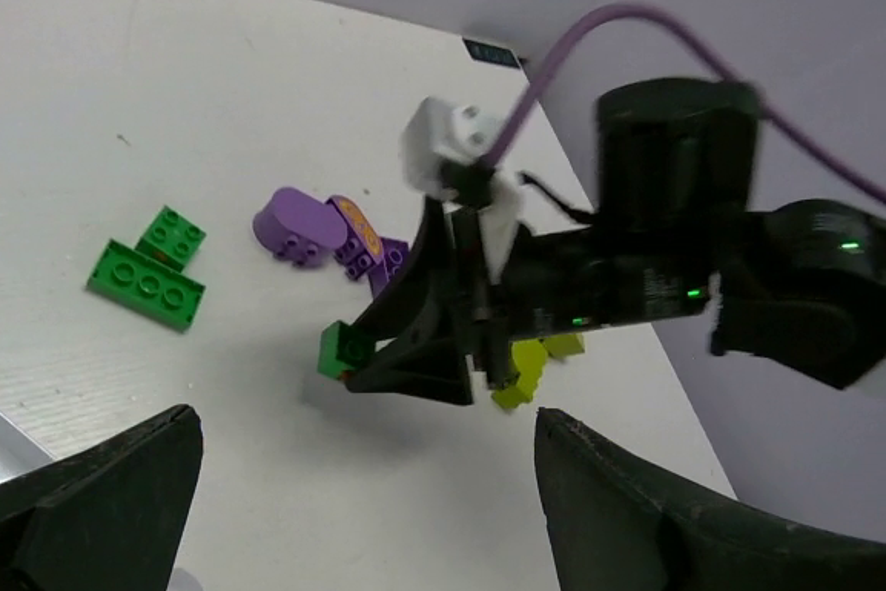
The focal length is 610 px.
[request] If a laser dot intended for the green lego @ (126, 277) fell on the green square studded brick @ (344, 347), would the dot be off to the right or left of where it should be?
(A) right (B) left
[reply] A
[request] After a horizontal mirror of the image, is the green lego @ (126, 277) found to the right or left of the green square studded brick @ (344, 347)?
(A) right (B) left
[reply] A
